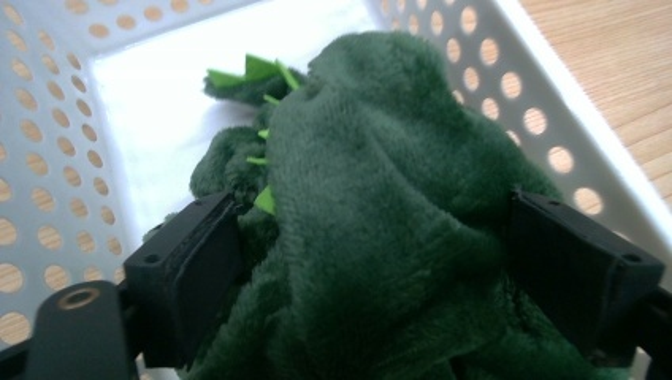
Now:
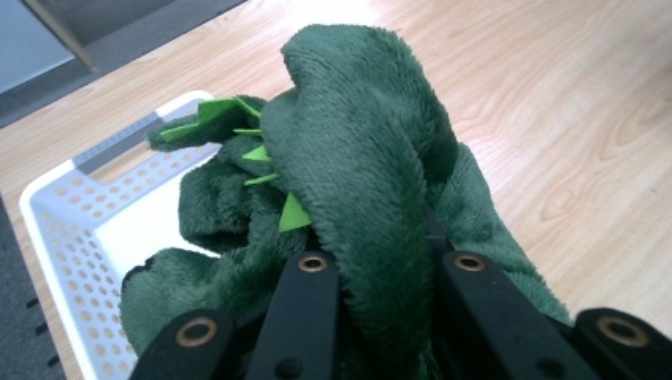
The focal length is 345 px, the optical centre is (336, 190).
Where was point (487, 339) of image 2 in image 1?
on the gripper
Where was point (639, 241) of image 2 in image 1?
out of view
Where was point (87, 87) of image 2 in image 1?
out of view
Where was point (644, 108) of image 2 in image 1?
out of view
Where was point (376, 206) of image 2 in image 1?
moved
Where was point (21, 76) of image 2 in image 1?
out of view
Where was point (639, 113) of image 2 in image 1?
out of view
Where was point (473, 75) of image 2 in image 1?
out of view
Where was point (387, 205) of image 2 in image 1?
moved
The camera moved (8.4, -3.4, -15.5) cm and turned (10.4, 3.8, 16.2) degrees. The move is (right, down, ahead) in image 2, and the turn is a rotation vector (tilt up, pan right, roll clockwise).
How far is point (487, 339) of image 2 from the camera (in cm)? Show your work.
Same point in image 1: it moves with the camera, so can't triangulate
Depth by eye ≈ 5.2 cm
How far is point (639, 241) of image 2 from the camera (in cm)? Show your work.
Same point in image 1: out of view, so can't triangulate
Depth by eye ≈ 30.6 cm
